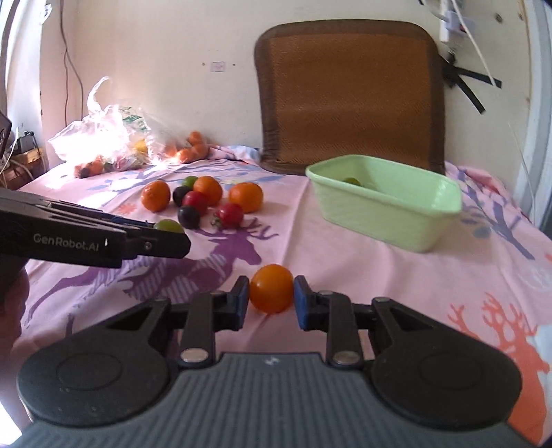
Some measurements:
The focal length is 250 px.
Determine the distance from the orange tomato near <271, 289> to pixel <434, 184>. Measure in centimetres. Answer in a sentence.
The real-world distance between the orange tomato near <271, 289> and pixel <434, 184> is approximately 29.9 centimetres.
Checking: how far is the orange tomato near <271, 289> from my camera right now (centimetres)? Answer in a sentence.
The camera sees the orange tomato near <271, 289> at a depth of 13.2 centimetres.
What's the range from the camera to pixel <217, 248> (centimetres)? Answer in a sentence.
Seen from the camera, pixel <217, 248> lies at a depth of 23.0 centimetres.
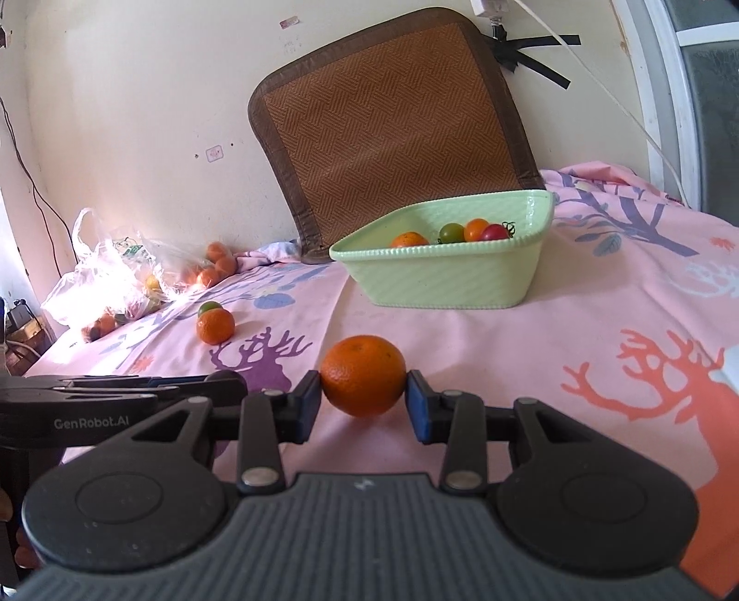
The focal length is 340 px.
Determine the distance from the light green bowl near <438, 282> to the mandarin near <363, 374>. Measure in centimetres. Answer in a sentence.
The real-world distance between the light green bowl near <438, 282> and the mandarin near <363, 374> is approximately 11.9 centimetres.
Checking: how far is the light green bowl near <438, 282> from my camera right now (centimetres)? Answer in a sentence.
The camera sees the light green bowl near <438, 282> at a depth of 22.9 centimetres.
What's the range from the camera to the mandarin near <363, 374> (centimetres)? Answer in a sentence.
Seen from the camera, the mandarin near <363, 374> lies at a depth of 12.9 centimetres.
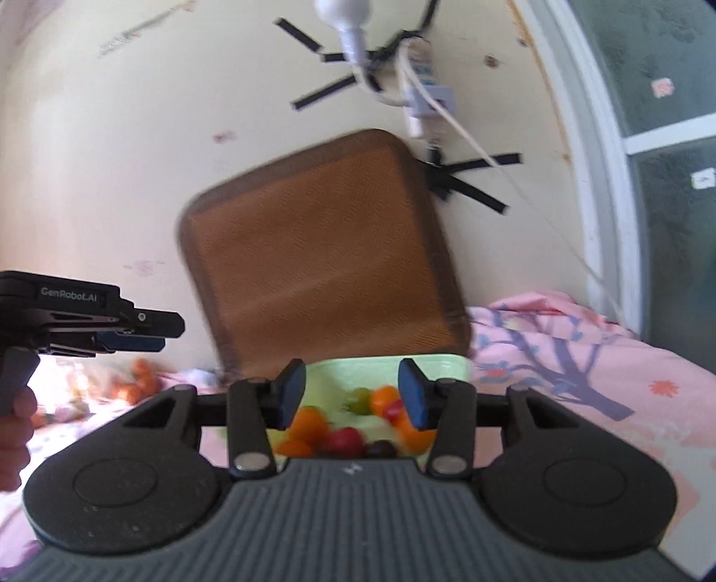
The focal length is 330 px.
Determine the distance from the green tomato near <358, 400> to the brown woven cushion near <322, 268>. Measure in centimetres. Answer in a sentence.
The real-world distance between the green tomato near <358, 400> and the brown woven cushion near <322, 268> is approximately 21.2 centimetres.
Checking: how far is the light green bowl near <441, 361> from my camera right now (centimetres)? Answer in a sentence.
The camera sees the light green bowl near <441, 361> at a depth of 29.1 centimetres.
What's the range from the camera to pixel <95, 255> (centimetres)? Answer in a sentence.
Seen from the camera, pixel <95, 255> lies at a depth of 50.5 centimetres.
